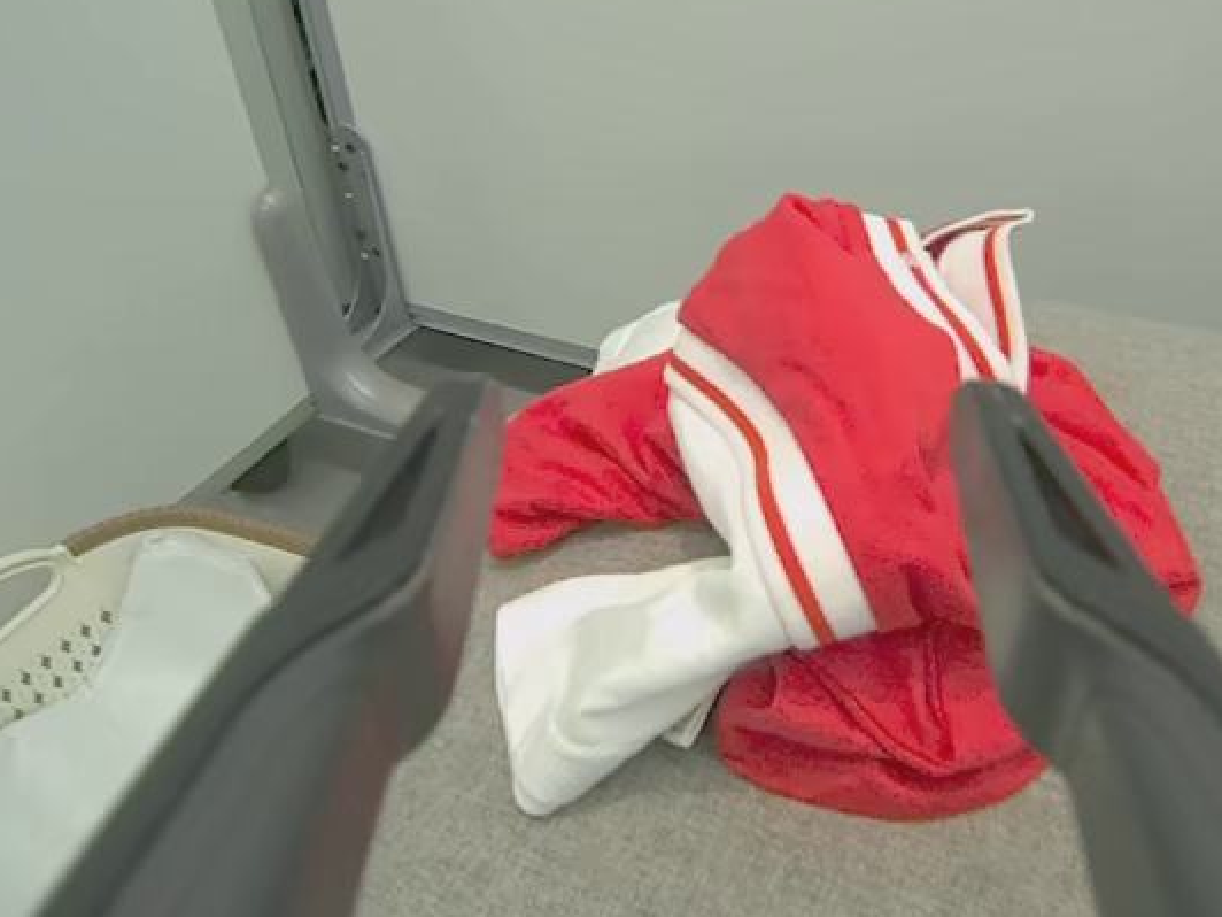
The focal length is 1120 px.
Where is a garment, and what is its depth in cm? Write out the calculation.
Position in the image: (756, 410)
Edges: (842, 807), (849, 205)
Size in pixels = sqrt((849 - 842)^2 + (807 - 205)^2) = 602 px
True size: about 14.4 cm
Depth = focal length * true size / size in pixels = 1120 * 14.4 / 602 = 26.8 cm
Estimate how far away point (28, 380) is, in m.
0.629
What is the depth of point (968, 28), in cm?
61.5
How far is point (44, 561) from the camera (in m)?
0.613
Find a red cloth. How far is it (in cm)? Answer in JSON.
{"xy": [860, 720], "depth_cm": 22.8}
